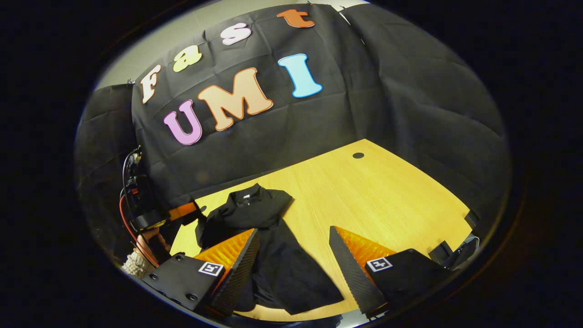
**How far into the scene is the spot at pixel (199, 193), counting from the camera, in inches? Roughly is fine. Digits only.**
37

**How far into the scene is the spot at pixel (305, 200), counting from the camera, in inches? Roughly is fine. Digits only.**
20

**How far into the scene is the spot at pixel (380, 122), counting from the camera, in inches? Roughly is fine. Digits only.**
28

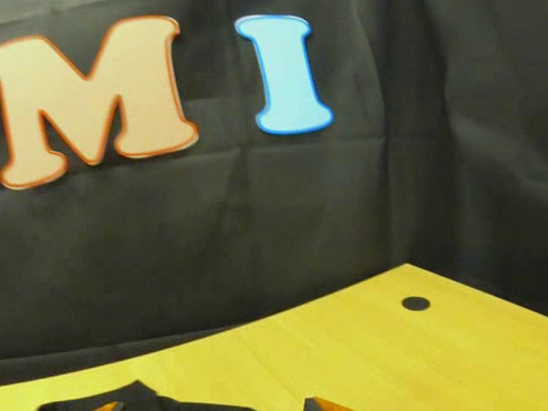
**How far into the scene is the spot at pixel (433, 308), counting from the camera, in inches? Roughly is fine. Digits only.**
21

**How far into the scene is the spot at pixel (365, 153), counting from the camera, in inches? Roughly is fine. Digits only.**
24

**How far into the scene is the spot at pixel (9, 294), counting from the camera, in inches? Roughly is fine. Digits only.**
18

